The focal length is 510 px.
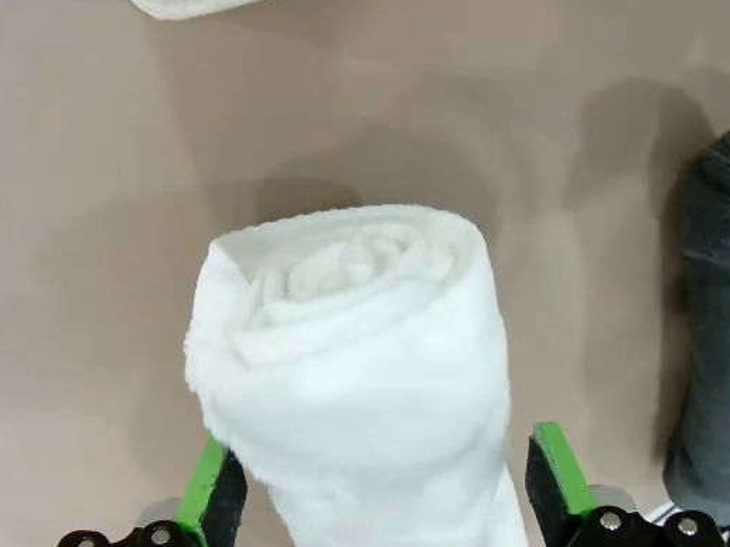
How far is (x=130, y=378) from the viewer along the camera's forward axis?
0.546 feet

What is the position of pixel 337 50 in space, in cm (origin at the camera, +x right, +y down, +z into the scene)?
(-0.9, -7.1, 15.2)

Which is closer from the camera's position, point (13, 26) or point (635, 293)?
point (13, 26)

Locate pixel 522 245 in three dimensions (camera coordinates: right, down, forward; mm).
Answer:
(59, -11, 187)

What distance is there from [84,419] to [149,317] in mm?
51

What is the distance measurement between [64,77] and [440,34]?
12.3cm

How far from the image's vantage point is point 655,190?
0.20 meters

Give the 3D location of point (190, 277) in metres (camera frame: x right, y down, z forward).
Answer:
(-0.057, 0.001, 0.162)

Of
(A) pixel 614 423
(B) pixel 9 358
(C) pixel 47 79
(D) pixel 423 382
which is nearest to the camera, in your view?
(D) pixel 423 382

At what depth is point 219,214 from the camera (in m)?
0.16

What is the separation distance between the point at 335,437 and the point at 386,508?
1.09 inches

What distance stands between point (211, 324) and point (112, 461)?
4.14 inches

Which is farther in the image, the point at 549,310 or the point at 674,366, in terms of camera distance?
the point at 674,366

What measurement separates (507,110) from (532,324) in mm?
85

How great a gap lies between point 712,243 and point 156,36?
20.8cm

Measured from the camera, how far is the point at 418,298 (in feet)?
0.35

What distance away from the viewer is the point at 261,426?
0.11 m

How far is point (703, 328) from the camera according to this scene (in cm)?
18.4

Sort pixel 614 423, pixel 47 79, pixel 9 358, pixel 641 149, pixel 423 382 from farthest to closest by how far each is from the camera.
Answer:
pixel 614 423 > pixel 641 149 > pixel 9 358 > pixel 47 79 > pixel 423 382

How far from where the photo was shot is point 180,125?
148 mm

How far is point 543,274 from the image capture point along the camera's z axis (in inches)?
7.61

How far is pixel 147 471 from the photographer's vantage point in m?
0.18

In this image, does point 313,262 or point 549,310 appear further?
point 549,310
